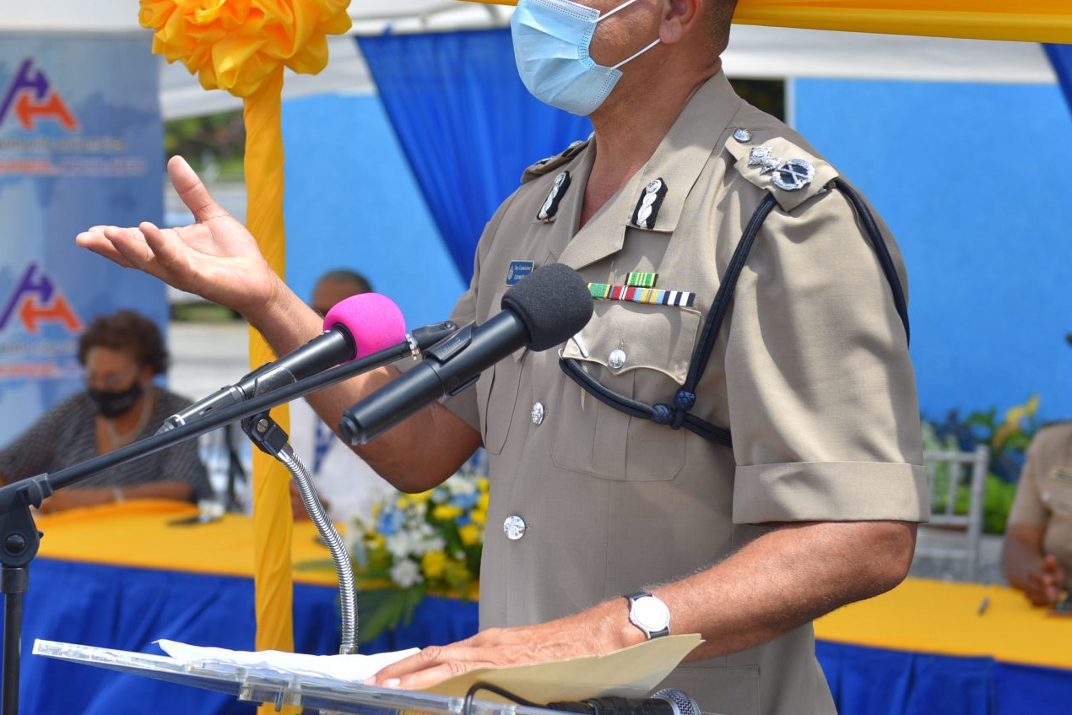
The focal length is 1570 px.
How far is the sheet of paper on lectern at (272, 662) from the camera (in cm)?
161.1
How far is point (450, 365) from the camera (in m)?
1.53
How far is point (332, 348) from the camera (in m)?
1.66
